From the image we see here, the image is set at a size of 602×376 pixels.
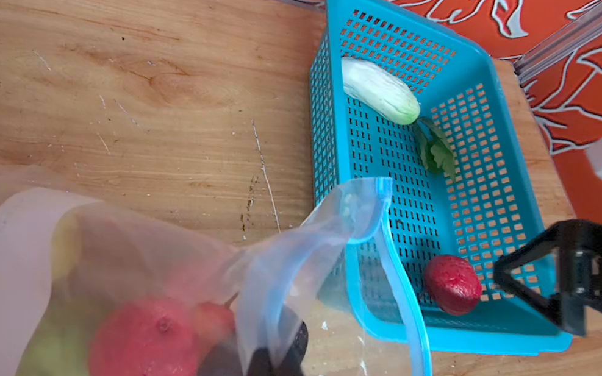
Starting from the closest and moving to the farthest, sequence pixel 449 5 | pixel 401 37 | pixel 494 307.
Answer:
1. pixel 494 307
2. pixel 401 37
3. pixel 449 5

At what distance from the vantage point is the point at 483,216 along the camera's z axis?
1.713ft

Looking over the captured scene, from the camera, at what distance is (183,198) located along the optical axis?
0.393 metres

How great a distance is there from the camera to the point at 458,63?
567mm

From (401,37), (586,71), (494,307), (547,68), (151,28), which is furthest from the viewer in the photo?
(547,68)

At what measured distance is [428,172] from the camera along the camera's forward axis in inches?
22.70

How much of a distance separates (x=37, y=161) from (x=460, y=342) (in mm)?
381

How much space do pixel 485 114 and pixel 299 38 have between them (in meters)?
0.260

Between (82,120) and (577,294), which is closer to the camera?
(577,294)

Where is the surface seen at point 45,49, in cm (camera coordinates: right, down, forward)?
(-24.8, -12.6, 36.9)

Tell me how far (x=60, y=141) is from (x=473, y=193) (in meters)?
0.471

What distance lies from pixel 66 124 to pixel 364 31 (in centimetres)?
35.6

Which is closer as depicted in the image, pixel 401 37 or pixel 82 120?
pixel 82 120

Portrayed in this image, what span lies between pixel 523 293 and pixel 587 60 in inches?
25.37

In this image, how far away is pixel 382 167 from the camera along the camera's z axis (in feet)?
1.760

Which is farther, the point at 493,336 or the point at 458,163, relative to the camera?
the point at 458,163

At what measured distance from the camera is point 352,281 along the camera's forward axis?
0.331m

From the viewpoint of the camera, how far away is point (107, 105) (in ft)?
1.257

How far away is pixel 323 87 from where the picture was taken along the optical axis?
45.0 cm

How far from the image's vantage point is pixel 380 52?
537mm

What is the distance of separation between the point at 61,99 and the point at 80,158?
2.31 inches

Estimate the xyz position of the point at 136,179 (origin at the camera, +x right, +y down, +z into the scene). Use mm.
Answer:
(-154, -9, 376)

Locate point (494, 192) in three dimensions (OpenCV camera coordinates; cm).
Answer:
(23.1, 0.2, 51.6)
